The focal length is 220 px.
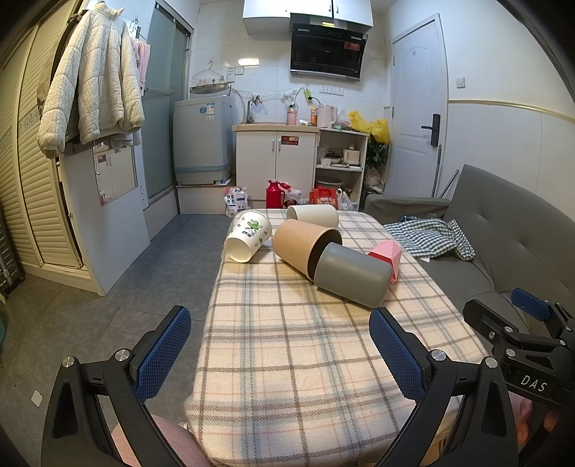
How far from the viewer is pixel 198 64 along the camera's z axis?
1658 mm

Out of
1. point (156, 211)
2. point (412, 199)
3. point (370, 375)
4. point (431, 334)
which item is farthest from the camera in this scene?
point (156, 211)

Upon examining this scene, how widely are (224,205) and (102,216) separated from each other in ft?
3.77

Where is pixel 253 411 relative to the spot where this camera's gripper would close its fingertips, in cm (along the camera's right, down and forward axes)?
(-2.4, 12.2, 3.6)

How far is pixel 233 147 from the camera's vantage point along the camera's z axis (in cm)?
193.4

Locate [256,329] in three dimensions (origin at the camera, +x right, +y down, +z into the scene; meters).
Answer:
(-0.028, 0.103, 0.260)

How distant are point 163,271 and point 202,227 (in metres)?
0.63

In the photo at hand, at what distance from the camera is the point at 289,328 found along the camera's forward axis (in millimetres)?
264

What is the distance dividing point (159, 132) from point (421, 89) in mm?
2180

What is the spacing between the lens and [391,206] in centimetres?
105.1

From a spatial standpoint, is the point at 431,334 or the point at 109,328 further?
the point at 109,328

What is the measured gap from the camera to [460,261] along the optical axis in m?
0.78

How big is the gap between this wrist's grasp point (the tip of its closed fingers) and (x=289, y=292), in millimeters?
199

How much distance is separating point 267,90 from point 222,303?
2269mm

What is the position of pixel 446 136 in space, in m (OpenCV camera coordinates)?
(1.134, -0.744, 1.036)

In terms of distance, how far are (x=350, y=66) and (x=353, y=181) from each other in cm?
125.6

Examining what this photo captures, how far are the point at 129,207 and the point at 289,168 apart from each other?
1332mm

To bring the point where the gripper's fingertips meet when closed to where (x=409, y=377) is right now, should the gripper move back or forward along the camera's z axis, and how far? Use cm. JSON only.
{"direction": "back", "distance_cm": 6.8}

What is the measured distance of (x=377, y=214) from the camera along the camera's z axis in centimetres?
107.3

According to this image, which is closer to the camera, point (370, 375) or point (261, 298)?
point (370, 375)

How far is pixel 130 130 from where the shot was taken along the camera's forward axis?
0.78 m

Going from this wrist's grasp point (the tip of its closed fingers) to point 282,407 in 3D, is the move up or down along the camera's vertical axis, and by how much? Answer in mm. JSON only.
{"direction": "down", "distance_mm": 120}

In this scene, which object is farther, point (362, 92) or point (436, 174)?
point (362, 92)

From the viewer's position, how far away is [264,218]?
0.41 meters

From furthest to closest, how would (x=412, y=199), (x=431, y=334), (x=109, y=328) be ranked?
(x=412, y=199), (x=109, y=328), (x=431, y=334)

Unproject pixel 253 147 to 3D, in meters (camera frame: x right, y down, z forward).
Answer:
(-0.219, -0.858, 1.776)

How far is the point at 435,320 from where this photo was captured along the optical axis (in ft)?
0.86
